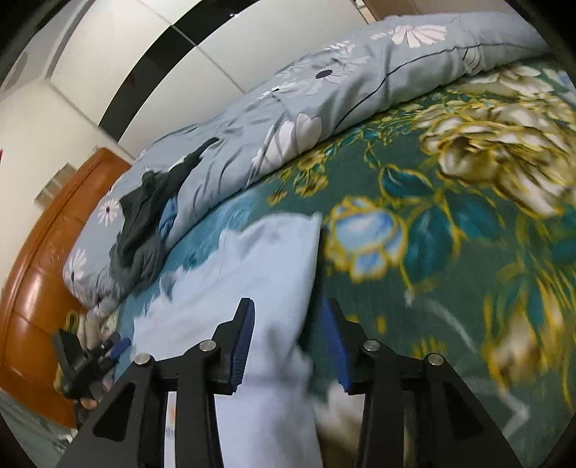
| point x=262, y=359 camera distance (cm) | 14.0 |
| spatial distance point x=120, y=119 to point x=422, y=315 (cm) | 211.3 |
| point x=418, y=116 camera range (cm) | 19.0 |
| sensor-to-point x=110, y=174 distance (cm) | 109.7 |
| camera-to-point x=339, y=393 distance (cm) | 11.5 |
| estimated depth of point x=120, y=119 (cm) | 118.6 |
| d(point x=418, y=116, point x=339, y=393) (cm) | 28.2 |
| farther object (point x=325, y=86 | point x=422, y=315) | point x=325, y=86 |
